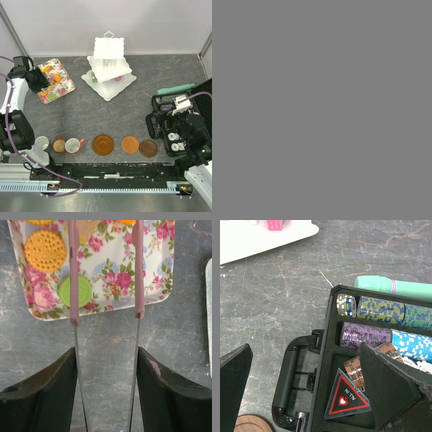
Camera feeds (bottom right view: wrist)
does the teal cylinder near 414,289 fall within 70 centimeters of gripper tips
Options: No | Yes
Yes
